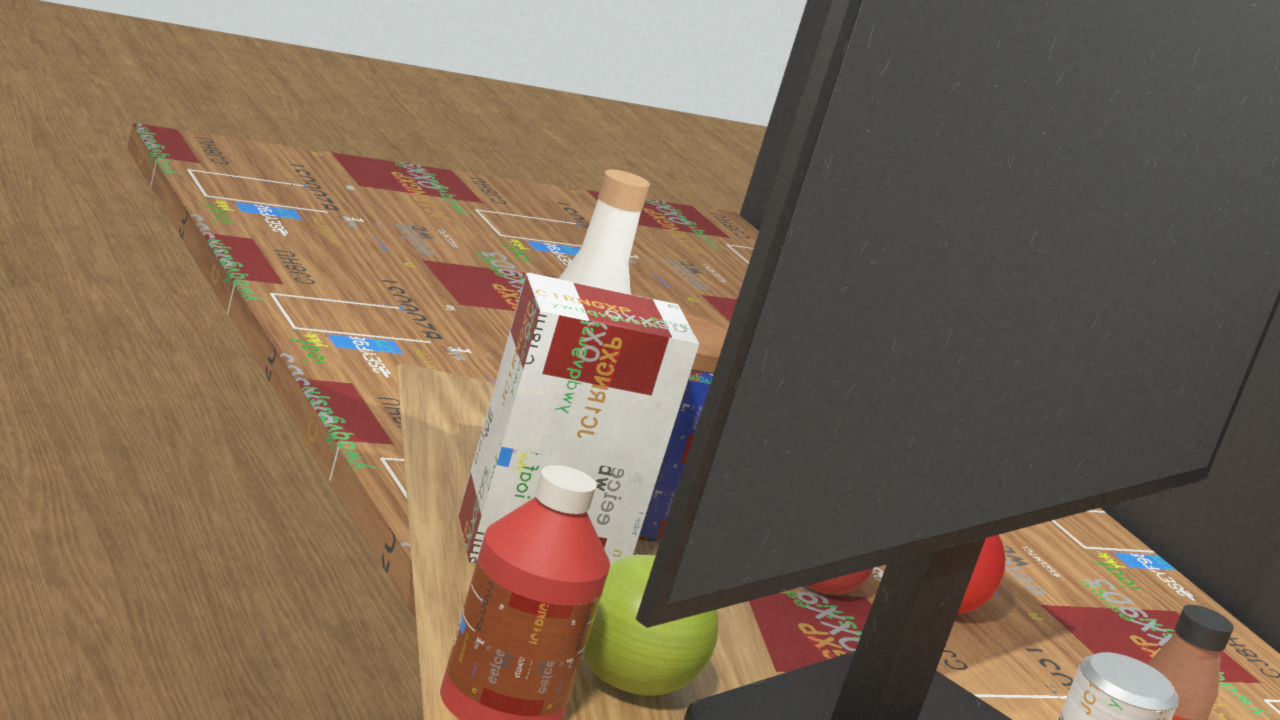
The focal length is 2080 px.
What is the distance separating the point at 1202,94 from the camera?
1122mm

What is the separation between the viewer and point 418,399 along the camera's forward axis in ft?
4.970

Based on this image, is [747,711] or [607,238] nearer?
[747,711]

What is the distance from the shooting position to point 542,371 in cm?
125.2

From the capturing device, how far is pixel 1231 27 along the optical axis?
3.650ft

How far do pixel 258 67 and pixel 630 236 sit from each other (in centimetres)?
426.1

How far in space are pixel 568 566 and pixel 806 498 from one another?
15.0 centimetres

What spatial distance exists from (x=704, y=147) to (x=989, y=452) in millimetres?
4943

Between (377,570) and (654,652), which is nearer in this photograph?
(654,652)

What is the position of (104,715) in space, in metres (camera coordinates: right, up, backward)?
(-0.633, -0.420, -2.462)

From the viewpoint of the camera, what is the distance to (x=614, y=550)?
1308 mm

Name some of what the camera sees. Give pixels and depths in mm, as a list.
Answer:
- box (581, 405): 1265 mm

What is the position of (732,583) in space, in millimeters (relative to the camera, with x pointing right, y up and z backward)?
(44, -106, -983)

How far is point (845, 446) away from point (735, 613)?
352 mm

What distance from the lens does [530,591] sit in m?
1.082

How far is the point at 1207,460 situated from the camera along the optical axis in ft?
4.470

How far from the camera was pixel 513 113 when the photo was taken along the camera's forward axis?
5751 millimetres
